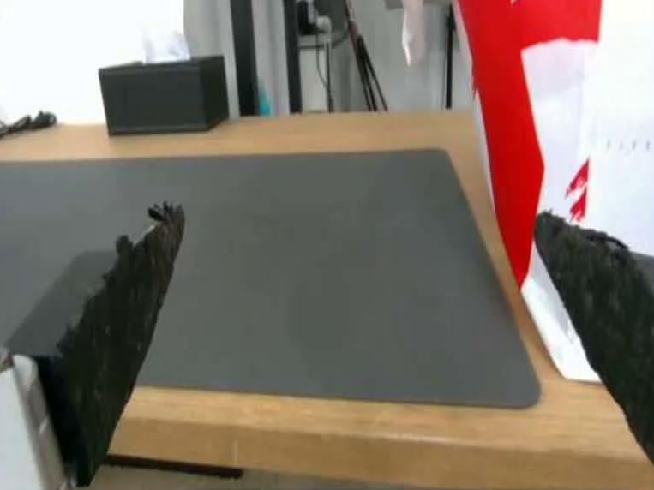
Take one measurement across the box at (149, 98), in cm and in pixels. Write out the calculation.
Real size: about 22.8 cm
Opposite edges: (102, 103), (226, 91)
Size in pixels = sqrt((226 - 102)^2 + (103 - 91)^2) = 125 px
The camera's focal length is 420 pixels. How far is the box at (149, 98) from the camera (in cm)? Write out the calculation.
Distance = focal length * real size / size in pixels = 420 * 22.8 / 125 = 76.6 cm
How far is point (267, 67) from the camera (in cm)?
128.1
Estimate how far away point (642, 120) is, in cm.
18.9
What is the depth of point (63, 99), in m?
0.926
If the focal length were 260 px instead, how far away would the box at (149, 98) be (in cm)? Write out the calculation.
Distance = focal length * real size / size in pixels = 260 * 22.8 / 125 = 47.4 cm
